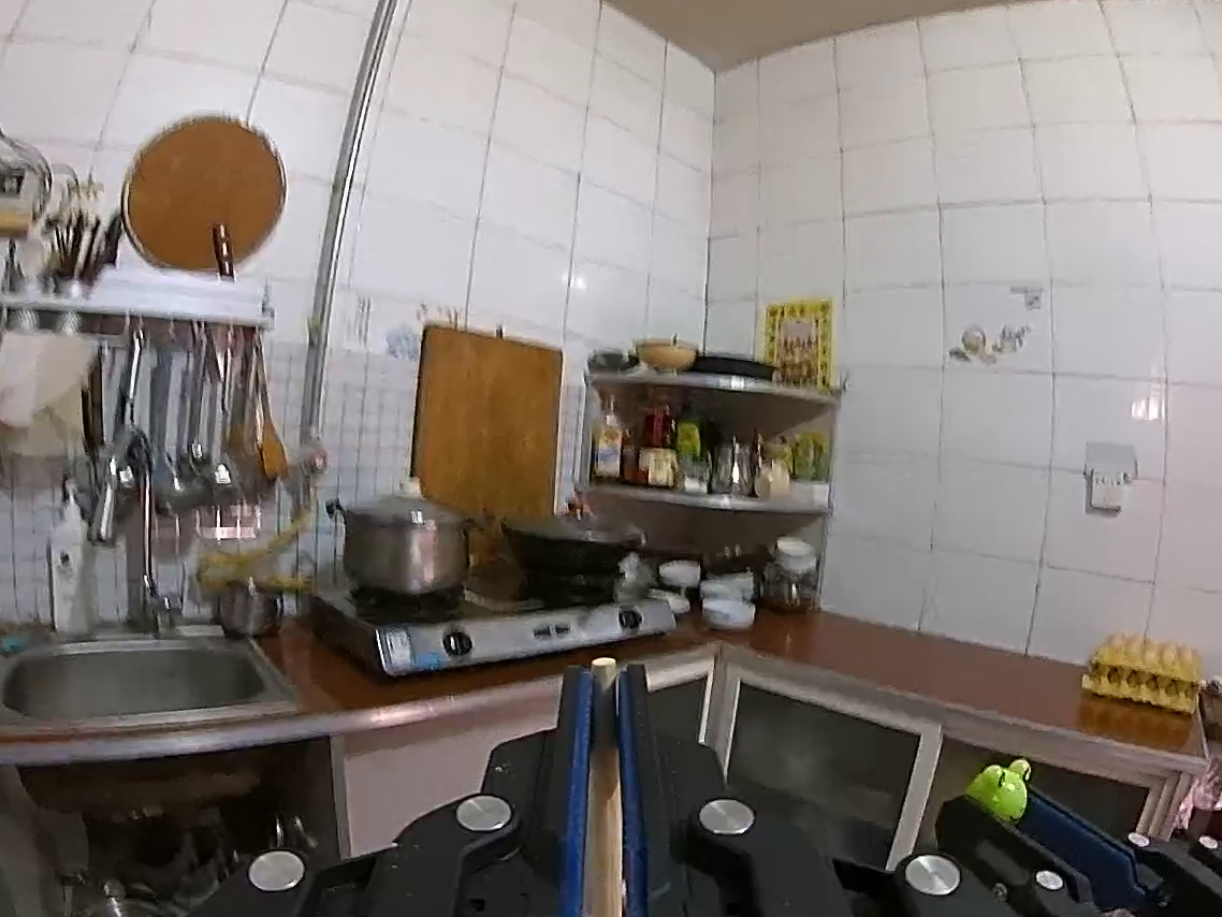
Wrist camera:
Q: Would a 40 centimeters slot accommodate the pot @ (x=402, y=540) widthwise?
[A] Yes
[B] No
A: A
Q: Give me the depth of the pot @ (x=402, y=540).
[A] 53.2 centimeters
[B] 11.7 centimeters
[C] 113.5 centimeters
[D] 24.9 centimeters
A: C
